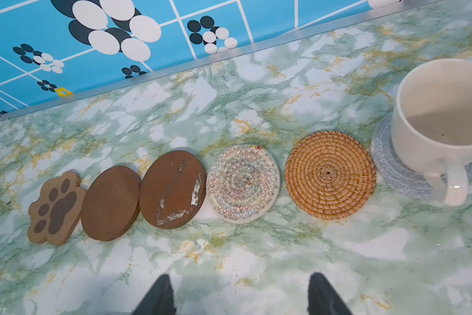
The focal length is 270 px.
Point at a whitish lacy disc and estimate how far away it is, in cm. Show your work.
Location: (243, 179)
Edge pixels: (243, 144), (243, 223)
Size in the image = 223 - 144 = 79 px
Physical size ≈ 10.1 cm
Distance = focal length * physical size / size in the image = 270 * 10.1 / 79 = 34.5 cm
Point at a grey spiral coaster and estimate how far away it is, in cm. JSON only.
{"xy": [399, 176], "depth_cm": 31.3}
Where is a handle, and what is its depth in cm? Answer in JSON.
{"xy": [451, 193], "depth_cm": 21.8}
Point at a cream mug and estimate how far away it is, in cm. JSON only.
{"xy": [454, 100], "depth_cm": 27.8}
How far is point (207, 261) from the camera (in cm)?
34.9
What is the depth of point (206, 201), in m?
0.39
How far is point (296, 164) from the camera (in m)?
0.36
